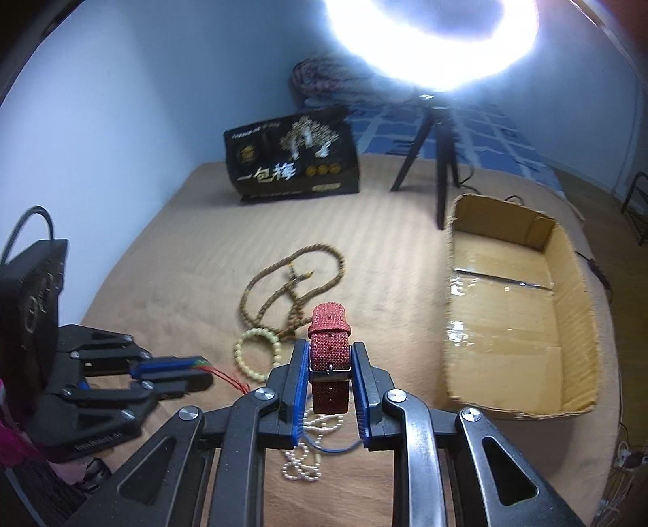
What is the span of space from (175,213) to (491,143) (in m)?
0.902

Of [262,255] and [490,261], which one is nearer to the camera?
[490,261]

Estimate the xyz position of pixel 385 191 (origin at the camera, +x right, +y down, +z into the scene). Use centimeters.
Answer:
(10.6, -15.9, 41.2)

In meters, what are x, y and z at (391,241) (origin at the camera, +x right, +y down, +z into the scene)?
(0.092, -0.056, 0.335)

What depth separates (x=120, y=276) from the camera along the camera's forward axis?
0.419 metres

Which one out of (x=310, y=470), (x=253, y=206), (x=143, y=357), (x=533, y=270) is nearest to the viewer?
(x=143, y=357)

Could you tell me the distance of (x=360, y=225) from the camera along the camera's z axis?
36.6 centimetres

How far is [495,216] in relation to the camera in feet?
0.906

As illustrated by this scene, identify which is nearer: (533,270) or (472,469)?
(472,469)

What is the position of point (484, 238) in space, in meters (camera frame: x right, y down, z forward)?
(0.225, -0.061, 0.299)

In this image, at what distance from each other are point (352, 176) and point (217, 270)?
268 mm

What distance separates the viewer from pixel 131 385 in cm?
11.4

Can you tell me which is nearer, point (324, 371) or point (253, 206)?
point (324, 371)

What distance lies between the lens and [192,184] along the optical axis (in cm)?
58.3

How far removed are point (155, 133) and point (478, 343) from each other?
80.9 centimetres

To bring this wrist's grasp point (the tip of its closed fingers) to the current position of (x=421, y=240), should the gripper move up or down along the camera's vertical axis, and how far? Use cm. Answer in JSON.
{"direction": "up", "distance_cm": 9.4}

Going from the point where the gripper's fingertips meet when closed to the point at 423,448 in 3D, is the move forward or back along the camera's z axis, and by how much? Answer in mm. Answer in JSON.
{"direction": "back", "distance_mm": 76}

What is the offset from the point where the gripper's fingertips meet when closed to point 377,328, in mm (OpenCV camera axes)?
(54, 13, 131)

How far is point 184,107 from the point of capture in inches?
20.05

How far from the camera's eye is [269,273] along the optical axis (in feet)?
1.103

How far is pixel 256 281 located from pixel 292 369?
0.830ft

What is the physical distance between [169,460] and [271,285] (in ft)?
0.929

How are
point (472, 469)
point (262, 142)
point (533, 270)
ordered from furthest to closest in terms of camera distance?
point (262, 142) → point (533, 270) → point (472, 469)

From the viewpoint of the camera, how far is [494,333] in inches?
8.64

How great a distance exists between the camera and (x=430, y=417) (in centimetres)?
6.6

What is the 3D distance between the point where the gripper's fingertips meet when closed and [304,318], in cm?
15.7

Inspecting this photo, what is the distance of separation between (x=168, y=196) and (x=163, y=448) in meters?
0.716
